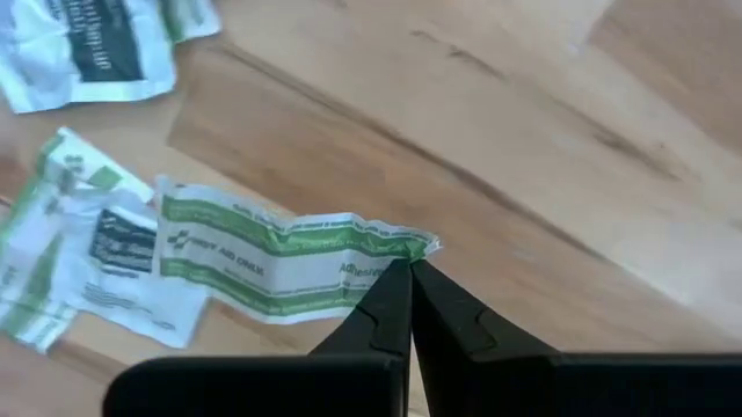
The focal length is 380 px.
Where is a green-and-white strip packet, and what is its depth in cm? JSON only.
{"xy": [73, 167], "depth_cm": 12.1}
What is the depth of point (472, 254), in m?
0.140
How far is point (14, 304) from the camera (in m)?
0.131
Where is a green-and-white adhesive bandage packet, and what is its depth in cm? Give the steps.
Position in the image: (307, 271)
Endpoints: (277, 323), (298, 217)
Apparent size = √((298 - 277)² + (323 - 217)²) = 108 px
Real size ≈ 4.0 cm
Depth = focal length × real size / apparent size = 380 × 4.0 / 108 = 14.1 cm
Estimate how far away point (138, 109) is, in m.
0.117
